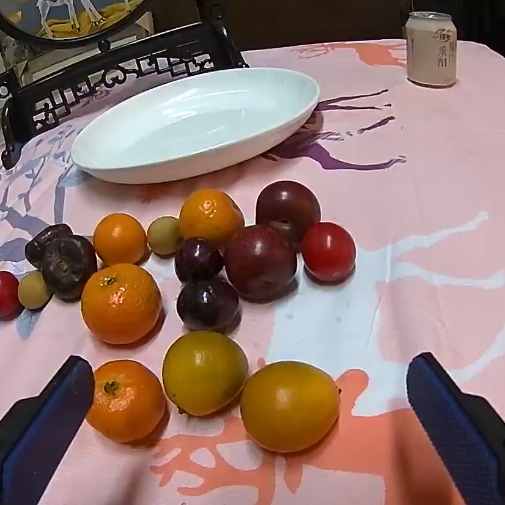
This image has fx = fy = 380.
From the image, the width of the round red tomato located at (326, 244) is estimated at 2.8 centimetres.
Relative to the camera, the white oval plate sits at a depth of 39.0 centimetres.
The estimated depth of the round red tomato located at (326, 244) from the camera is 19.2 centimetres.
